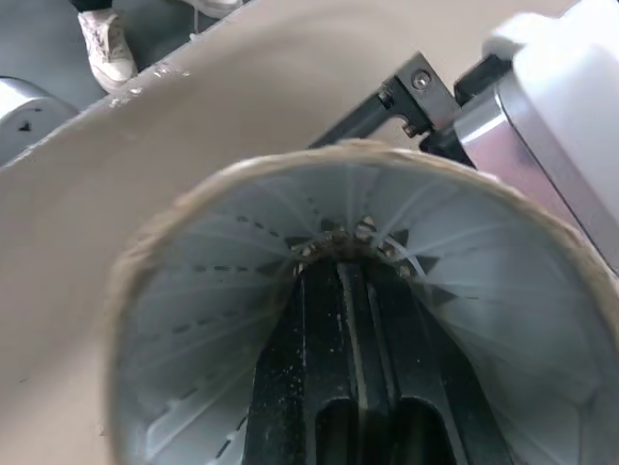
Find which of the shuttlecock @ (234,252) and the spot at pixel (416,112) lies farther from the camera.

the spot at pixel (416,112)

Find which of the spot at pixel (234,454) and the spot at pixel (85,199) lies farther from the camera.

the spot at pixel (85,199)

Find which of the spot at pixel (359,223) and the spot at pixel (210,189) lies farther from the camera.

the spot at pixel (359,223)

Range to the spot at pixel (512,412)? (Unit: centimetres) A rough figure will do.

7 cm

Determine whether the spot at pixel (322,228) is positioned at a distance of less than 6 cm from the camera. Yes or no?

no

